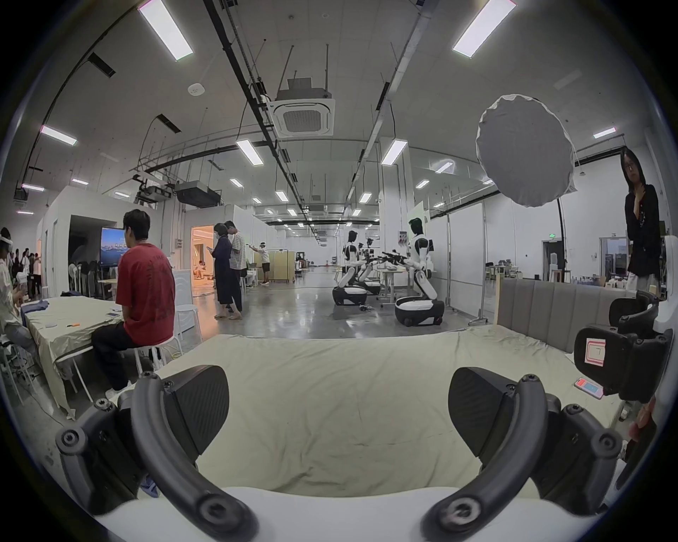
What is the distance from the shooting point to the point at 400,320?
2835 mm

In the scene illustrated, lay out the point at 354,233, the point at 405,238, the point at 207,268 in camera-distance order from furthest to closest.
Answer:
the point at 207,268 > the point at 405,238 > the point at 354,233

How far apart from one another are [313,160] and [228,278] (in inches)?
245.49

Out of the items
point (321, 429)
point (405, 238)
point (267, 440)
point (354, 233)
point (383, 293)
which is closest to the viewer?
point (267, 440)

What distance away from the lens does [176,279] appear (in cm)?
205.3

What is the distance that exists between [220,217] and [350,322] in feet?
21.067

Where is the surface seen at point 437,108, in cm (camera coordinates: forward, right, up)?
(381.1, 267.1, 444.2)

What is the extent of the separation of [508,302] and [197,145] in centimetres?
801.4

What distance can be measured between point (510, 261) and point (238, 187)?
13823mm

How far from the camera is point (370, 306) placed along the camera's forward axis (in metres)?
4.112

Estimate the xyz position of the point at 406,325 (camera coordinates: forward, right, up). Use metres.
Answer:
(2.728, 0.971, -0.776)

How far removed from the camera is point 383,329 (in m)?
2.670

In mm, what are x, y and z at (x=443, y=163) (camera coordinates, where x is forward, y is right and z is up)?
(6872, 4359, 4515)

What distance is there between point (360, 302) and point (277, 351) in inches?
127.56

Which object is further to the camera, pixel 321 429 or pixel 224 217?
pixel 224 217

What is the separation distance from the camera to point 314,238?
27.675 feet

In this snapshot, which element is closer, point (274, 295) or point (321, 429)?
point (321, 429)

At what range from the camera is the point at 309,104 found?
2.296 metres

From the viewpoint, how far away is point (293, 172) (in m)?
8.256

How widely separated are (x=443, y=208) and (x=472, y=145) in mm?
4215

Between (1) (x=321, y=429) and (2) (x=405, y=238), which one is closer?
(1) (x=321, y=429)

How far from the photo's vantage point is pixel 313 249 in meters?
8.394

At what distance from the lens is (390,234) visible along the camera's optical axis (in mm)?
6374
